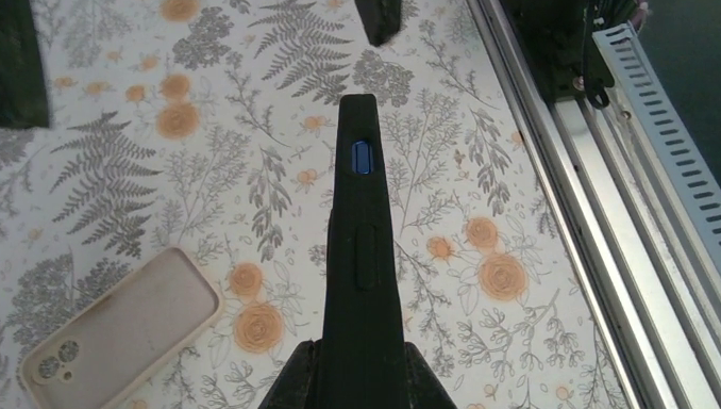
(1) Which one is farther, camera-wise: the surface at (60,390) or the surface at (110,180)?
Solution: The surface at (110,180)
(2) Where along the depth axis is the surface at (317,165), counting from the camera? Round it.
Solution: 17 inches
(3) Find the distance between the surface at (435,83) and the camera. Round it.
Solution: 18 inches
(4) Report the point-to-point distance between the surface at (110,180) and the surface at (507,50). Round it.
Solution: 16 inches
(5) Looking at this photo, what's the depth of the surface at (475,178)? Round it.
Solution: 16 inches
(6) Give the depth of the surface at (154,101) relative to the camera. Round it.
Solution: 18 inches
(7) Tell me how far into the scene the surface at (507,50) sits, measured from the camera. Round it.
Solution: 19 inches
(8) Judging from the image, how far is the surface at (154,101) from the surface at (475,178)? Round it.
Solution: 12 inches
